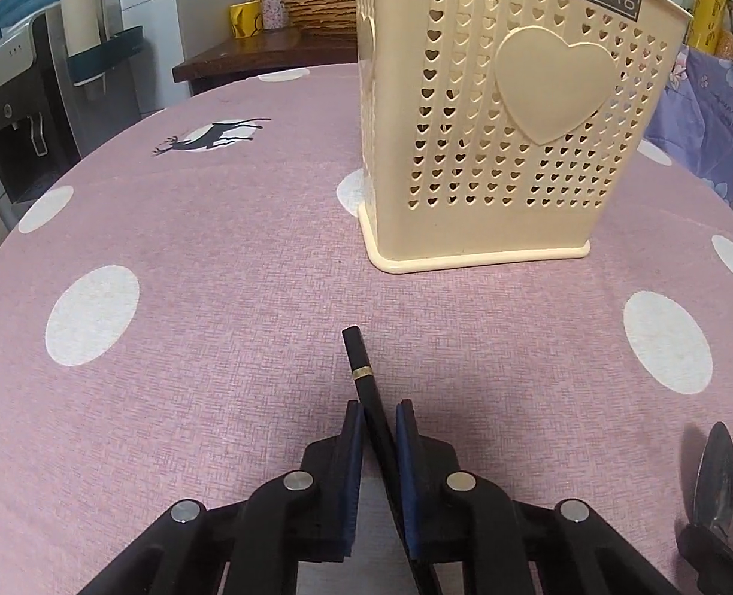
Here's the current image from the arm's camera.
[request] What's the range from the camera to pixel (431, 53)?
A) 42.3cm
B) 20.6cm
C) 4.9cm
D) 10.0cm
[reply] D)
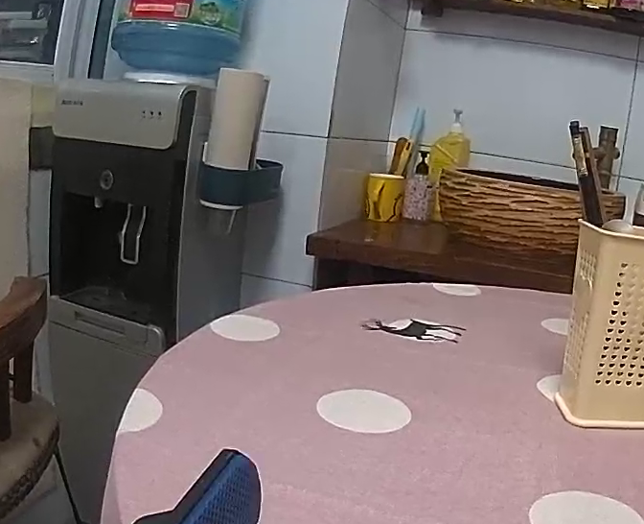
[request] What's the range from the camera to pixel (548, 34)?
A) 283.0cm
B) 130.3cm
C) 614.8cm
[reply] B)
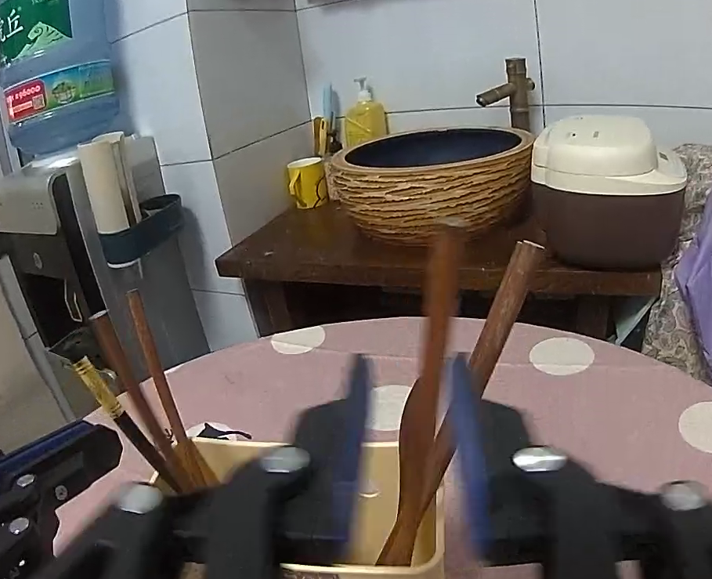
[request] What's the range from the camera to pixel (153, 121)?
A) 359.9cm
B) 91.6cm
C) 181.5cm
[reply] B)
